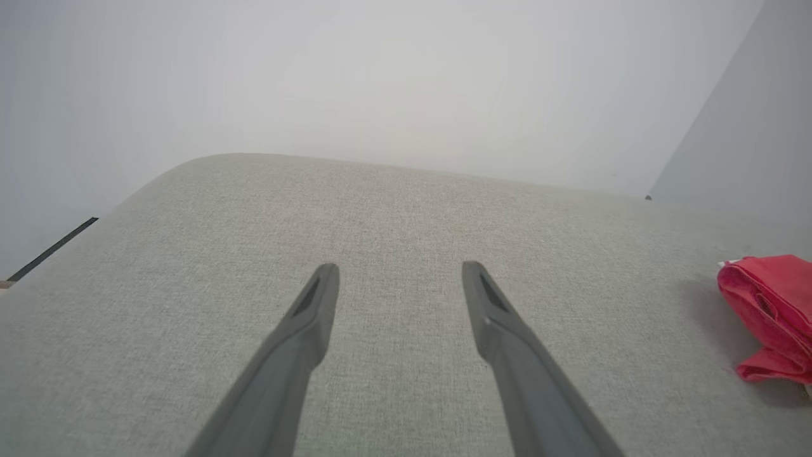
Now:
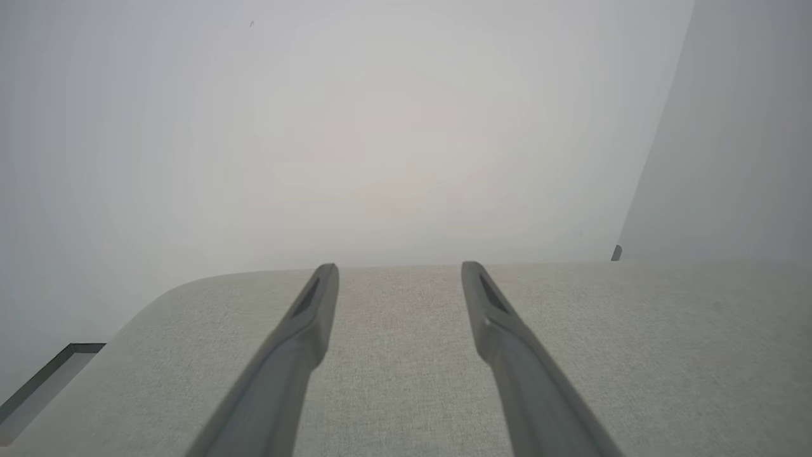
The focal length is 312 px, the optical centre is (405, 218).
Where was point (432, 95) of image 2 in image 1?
out of view
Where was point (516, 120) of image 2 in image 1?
[573, 33]
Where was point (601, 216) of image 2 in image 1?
[637, 157]
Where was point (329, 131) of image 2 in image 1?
[365, 17]
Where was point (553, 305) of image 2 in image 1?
[579, 217]
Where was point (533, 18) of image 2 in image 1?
out of view
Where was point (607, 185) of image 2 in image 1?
[653, 124]
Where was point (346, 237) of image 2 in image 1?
[369, 142]
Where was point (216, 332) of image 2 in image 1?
[238, 193]
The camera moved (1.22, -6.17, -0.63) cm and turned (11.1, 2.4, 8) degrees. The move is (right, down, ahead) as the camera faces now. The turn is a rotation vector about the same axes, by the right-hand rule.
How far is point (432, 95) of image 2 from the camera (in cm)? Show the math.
Match in image 1: out of view, so can't triangulate
Depth ≈ 58.1 cm
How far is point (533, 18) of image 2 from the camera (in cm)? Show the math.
Match in image 1: out of view, so can't triangulate
Depth ≈ 53.5 cm
